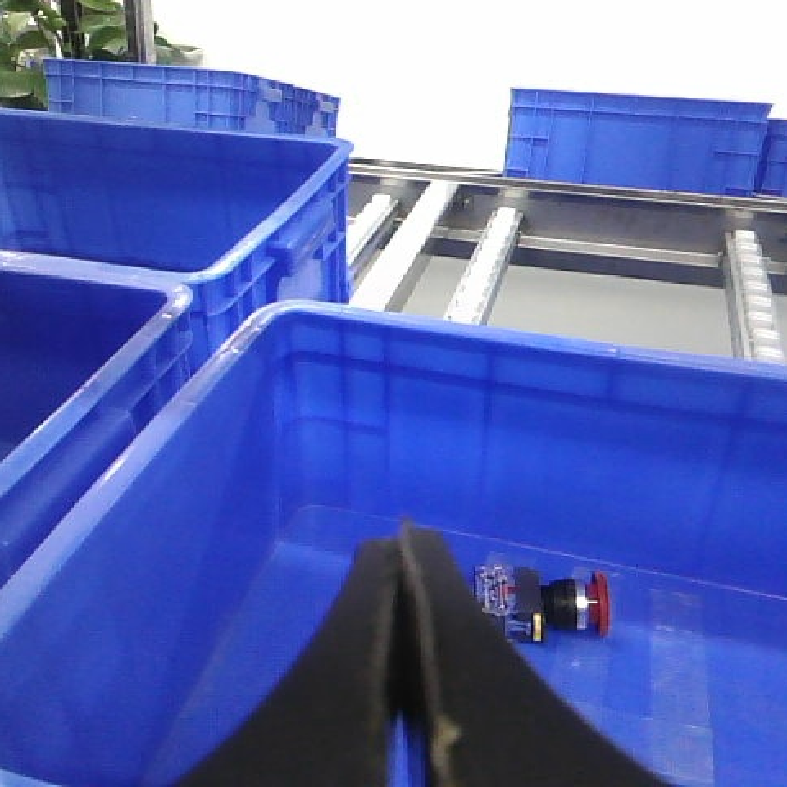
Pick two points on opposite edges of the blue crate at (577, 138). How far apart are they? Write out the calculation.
Real size ≈ 41.8 cm
Edge pixels: (511, 132), (761, 150)
Apparent size = √((761 − 511)² + (150 − 132)²) = 251 px
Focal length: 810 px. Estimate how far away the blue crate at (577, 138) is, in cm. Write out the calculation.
Depth = focal length × real size ÷ apparent size = 810 × 41.8 ÷ 251 = 134.9 cm
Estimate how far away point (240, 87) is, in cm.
155.5
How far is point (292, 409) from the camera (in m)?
0.529
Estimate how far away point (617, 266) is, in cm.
108.8
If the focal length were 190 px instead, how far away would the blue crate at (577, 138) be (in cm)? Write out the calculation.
Depth = focal length × real size ÷ apparent size = 190 × 41.8 ÷ 251 = 31.6 cm
